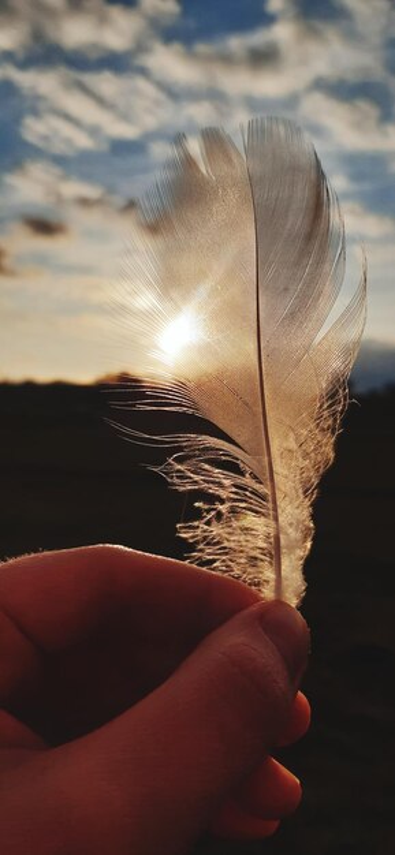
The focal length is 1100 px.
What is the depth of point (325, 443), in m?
0.230
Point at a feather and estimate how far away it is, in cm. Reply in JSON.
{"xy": [245, 340], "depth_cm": 22.2}
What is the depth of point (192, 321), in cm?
22.0
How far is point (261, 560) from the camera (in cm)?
23.0
